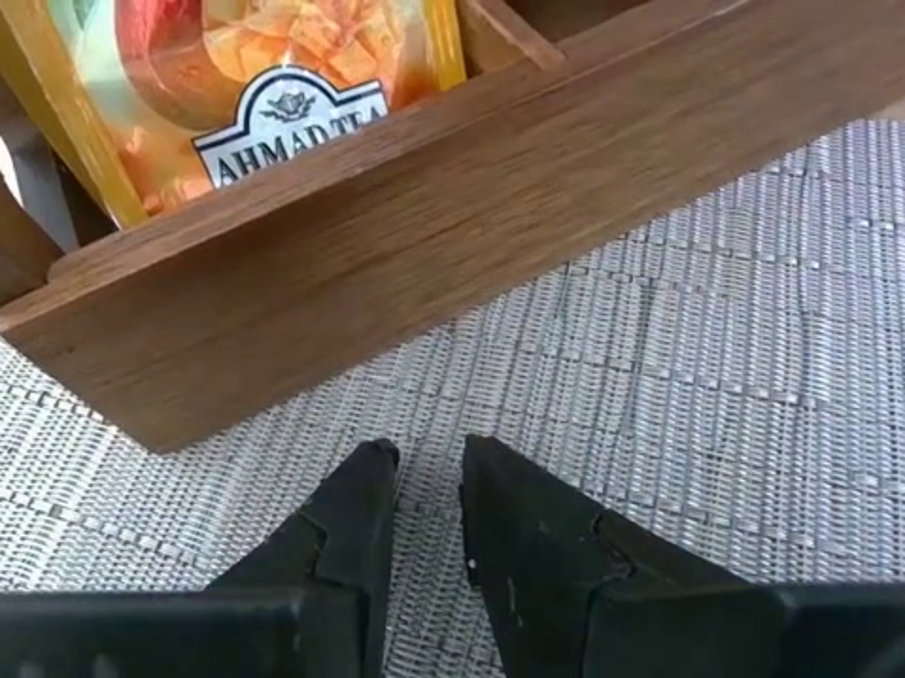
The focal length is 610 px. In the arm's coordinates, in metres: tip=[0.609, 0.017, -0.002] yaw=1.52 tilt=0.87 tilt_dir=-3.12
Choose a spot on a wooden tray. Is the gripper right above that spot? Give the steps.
Wooden tray: pixel (186, 291)
Spot straight below the gripper: (422, 453)
Offset right in the picture ≈ -0.030 m
Offset up in the picture ≈ 0.007 m
Picture right, in the arm's axes = (cos(yaw), sin(yaw)) = (cos(1.52), sin(1.52)) = (0.051, 0.999)
Picture up, in the arm's axes = (-sin(yaw), cos(yaw)) = (-0.999, 0.051)
Move = offset right * picture right + offset up * picture up = -0.030 * (0.051, 0.999) + 0.007 * (-0.999, 0.051) = (-0.009, -0.030) m
Target = tip + move = (0.609, 0.017) + (-0.009, -0.030) = (0.600, -0.013) m
Distance to move = sqrt((-0.009)^2 + (-0.030)^2) = 0.031 m
Lined up (within 0.02 m)? 0.031 >= 0.02, so no
